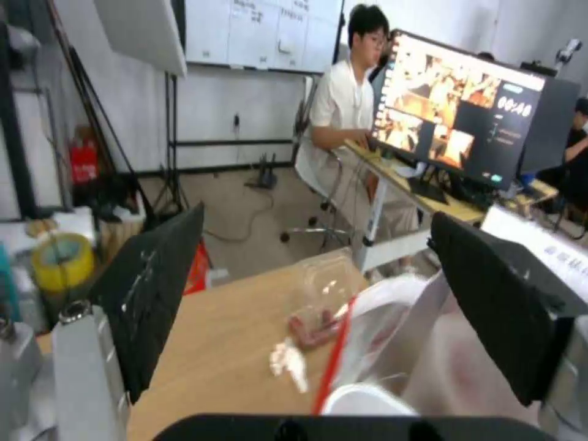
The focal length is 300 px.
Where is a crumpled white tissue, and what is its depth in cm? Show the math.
Pixel: (288, 361)
Opposite edges: (276, 376), (304, 360)
Apparent span = sqrt((304 - 276)^2 + (376 - 360)^2) = 32 px
Real span ≈ 5.6 cm
Depth = focal length * real span / apparent span = 300 * 5.6 / 32 = 52.5 cm
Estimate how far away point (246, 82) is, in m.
2.860
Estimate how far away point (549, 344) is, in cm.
7.6
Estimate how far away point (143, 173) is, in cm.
269.3
